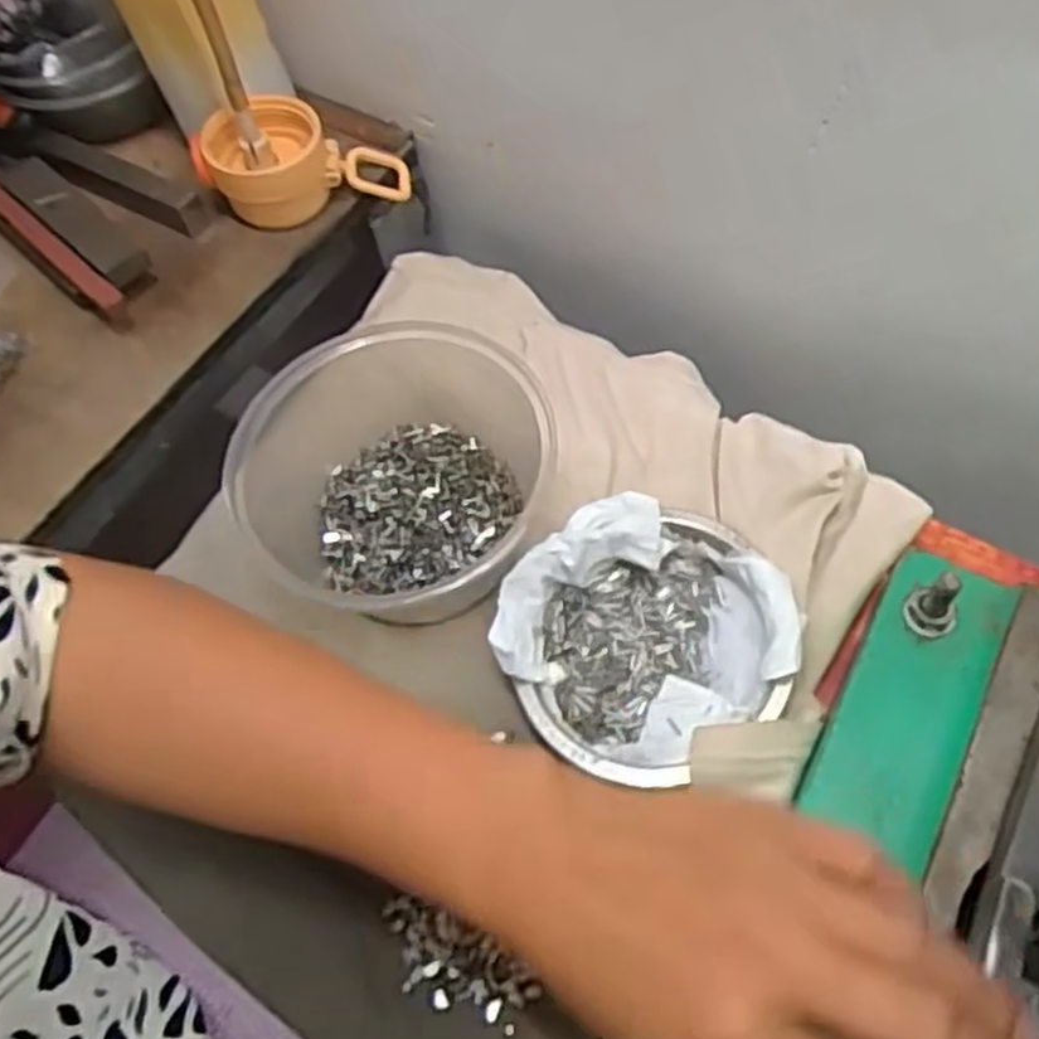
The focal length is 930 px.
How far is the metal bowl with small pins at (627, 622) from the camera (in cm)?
42.1
